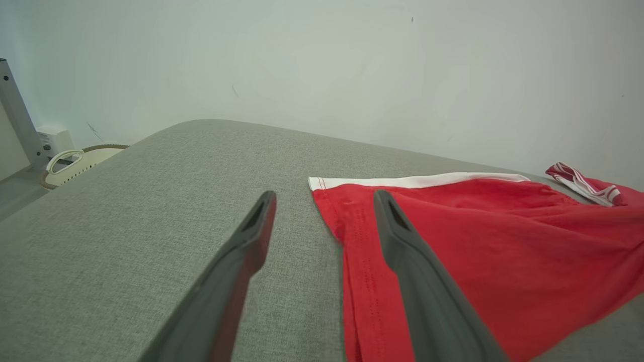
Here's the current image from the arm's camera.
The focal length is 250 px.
The surface at (313, 171) and the surface at (210, 98) sit about 44.3 cm from each other.
In camera coordinates, the surface at (332, 101) has a depth of 60.1 cm.
The depth of the surface at (482, 46) is 51.7 cm.
